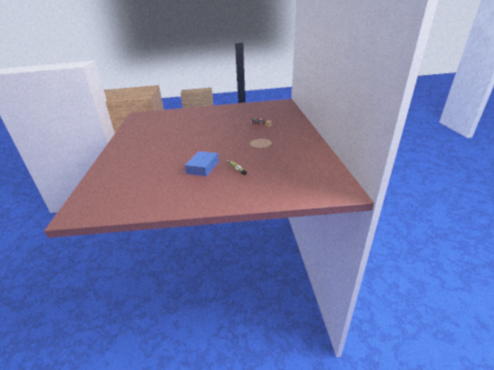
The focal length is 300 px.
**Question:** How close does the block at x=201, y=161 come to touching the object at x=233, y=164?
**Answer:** About 3 centimetres

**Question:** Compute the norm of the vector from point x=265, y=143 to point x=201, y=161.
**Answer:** About 32 centimetres

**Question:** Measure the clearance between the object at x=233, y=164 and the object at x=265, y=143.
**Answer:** About 16 centimetres

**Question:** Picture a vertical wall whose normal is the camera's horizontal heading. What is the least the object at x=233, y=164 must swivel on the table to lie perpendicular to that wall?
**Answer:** About 31 deg

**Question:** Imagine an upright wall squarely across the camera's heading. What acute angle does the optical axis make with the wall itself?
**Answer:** About 59 deg

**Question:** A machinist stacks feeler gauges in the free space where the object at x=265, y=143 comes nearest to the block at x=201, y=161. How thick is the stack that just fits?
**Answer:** About 18 centimetres

